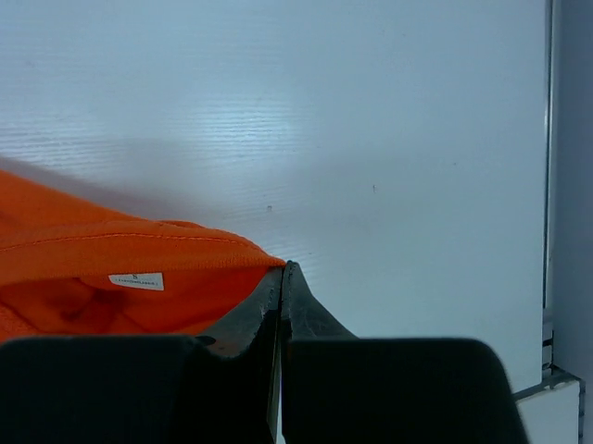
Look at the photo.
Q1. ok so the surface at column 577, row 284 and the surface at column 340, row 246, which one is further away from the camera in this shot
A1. the surface at column 577, row 284

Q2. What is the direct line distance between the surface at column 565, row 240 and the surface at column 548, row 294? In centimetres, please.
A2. 6.3 cm

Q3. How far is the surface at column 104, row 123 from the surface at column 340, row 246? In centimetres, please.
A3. 19.3 cm

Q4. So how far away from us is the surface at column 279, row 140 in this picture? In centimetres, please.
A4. 27.3 cm

